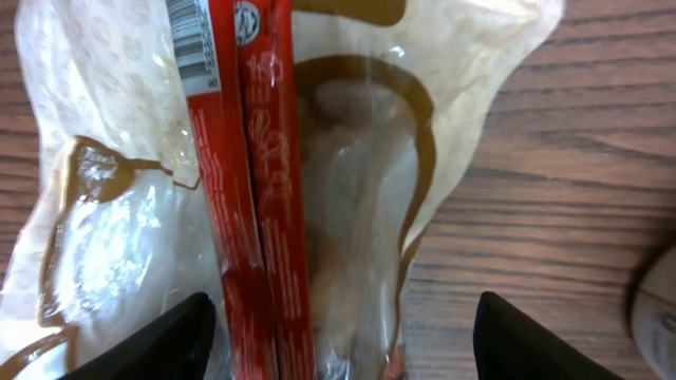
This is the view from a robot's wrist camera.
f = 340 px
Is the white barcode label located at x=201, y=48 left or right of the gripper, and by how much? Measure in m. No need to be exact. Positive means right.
-0.03

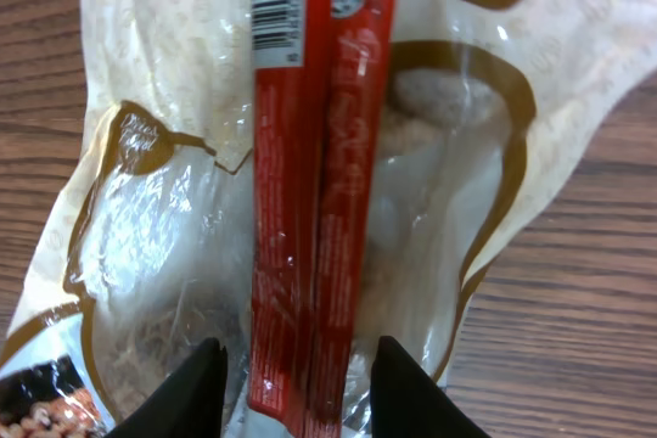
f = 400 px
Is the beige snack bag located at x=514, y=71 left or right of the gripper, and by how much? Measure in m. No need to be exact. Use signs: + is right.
0.06

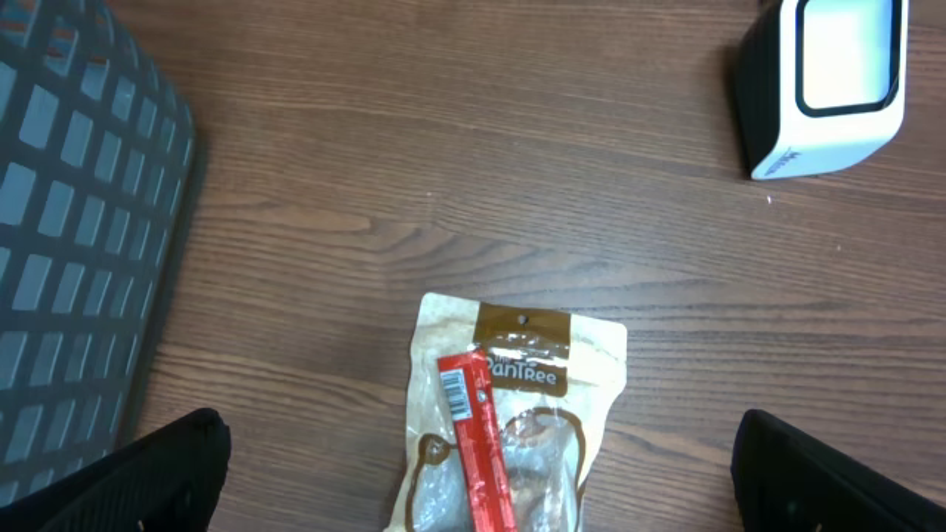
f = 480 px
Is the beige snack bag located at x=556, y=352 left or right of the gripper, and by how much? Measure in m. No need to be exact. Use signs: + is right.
0.06

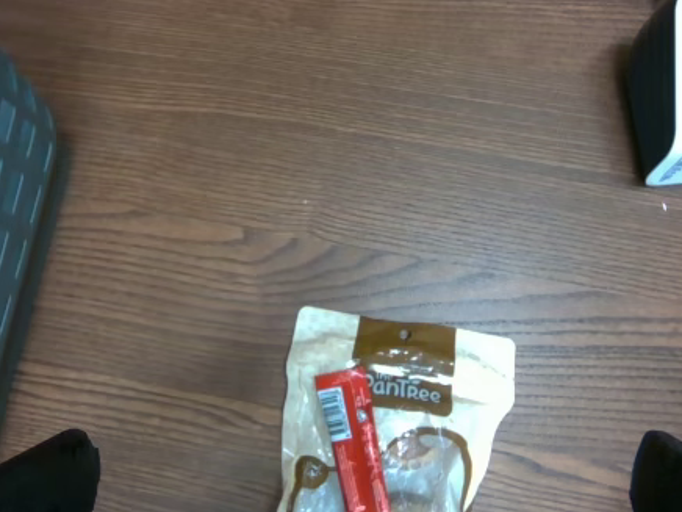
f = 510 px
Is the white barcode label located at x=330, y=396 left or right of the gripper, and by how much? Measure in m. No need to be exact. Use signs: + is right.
-0.02

